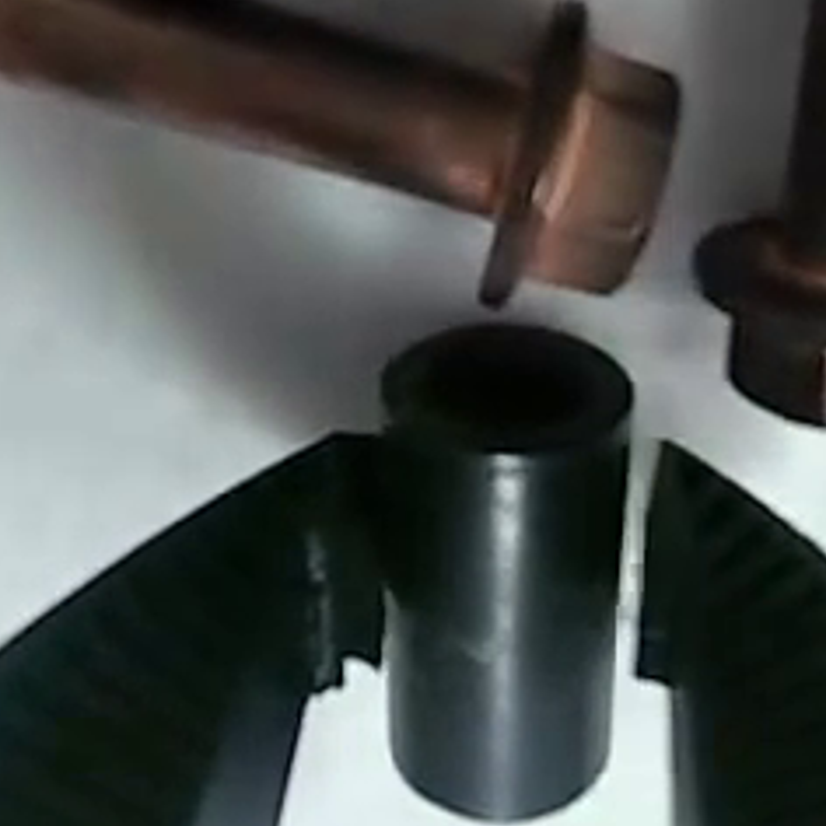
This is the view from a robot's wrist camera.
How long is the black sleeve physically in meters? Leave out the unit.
0.037

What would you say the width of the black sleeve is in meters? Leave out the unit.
0.017

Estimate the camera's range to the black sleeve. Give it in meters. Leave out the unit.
0.113

